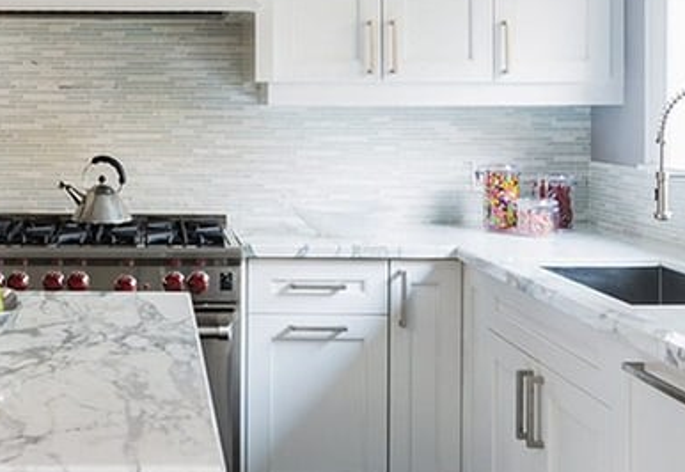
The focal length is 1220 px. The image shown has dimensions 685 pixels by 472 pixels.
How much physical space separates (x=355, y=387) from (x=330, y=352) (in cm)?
14

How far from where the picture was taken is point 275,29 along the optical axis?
13.0ft

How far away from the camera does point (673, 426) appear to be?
2195 millimetres

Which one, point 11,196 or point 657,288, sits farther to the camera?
point 11,196

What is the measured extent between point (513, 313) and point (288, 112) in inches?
55.4

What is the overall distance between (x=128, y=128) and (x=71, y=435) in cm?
307

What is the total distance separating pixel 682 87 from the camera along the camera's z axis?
3.80m

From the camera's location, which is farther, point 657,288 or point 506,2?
point 506,2

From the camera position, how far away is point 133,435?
1.34 meters

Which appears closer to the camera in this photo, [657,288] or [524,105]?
[657,288]

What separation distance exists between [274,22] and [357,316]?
992mm

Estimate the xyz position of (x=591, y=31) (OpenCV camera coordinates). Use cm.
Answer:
(80, -66, 411)

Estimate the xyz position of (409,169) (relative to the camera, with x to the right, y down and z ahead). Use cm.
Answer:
(23, -24, 442)

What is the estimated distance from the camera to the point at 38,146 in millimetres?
4275

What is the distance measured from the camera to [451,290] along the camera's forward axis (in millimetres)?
3799

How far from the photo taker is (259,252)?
12.1 feet

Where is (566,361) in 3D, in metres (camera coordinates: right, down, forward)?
(0.50, 0.28, 2.82)

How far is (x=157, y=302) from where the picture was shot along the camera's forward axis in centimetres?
236

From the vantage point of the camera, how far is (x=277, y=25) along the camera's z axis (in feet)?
13.0

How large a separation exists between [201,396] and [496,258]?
2.01 m

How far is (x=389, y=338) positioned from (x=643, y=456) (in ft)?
4.98
